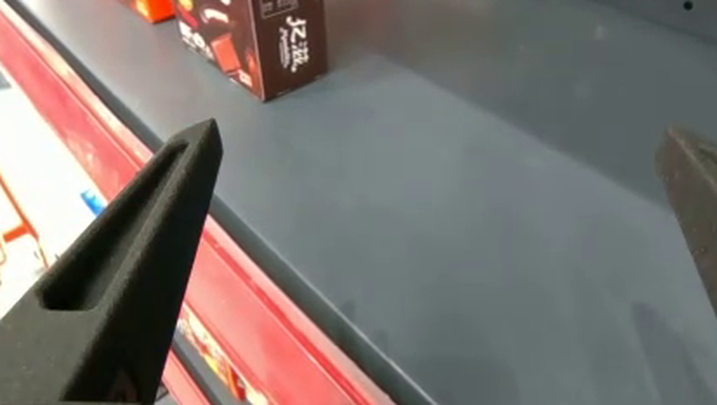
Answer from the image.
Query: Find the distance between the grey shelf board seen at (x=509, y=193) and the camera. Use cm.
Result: Roughly 26.5 cm.
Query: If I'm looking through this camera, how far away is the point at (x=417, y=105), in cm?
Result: About 31.3 cm.
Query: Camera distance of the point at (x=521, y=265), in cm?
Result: The depth is 23.7 cm.
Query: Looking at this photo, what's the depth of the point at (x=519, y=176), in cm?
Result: About 27.3 cm.
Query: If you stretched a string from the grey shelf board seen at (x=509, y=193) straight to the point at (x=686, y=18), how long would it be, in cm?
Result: That's roughly 22.8 cm.
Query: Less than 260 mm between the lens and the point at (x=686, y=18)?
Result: no
